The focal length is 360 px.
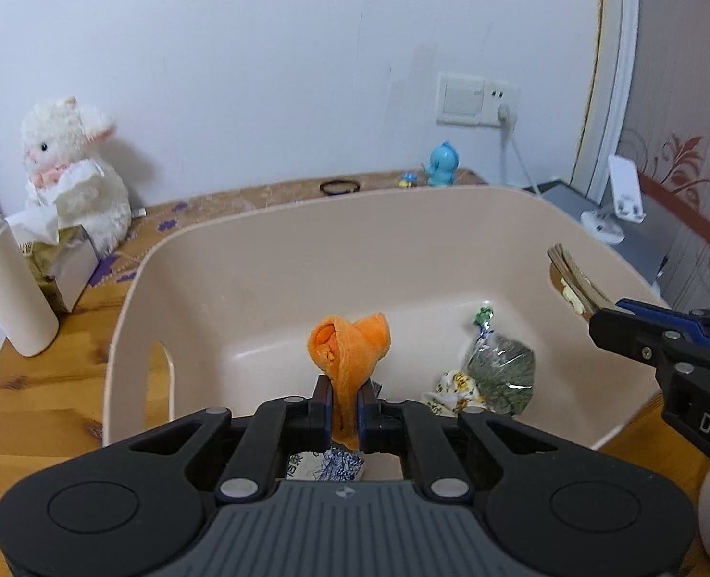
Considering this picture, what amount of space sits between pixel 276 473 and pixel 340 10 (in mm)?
554

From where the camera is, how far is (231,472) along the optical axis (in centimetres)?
6.3

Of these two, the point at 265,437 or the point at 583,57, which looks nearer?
the point at 265,437

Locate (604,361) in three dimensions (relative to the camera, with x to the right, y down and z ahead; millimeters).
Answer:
(183, 52, 213)

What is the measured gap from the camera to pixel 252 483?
6.0cm

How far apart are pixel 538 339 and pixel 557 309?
0.115ft

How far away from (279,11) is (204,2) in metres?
0.109

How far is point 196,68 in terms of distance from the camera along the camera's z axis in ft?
1.312

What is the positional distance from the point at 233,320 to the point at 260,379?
51 mm

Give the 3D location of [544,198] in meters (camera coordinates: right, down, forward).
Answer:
(0.374, -0.179, 0.622)

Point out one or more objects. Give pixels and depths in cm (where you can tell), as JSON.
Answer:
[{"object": "white plush sheep", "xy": [75, 175], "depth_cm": 32.7}, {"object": "beige tub", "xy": [597, 248], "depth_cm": 21.7}, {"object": "wooden table", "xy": [41, 393]}, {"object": "white bottle", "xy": [6, 282]}, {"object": "patterned packet", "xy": [455, 390], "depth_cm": 24.7}, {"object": "tan clip", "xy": [573, 277], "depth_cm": 15.5}]

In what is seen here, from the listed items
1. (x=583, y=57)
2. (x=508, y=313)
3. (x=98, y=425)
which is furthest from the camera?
(x=583, y=57)

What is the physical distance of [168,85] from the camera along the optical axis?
40.2 centimetres

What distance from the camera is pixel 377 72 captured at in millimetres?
483

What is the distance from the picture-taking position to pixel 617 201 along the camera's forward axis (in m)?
0.473

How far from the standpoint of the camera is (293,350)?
0.287 m

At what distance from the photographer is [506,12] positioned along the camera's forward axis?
446 millimetres

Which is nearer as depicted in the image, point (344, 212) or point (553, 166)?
point (344, 212)
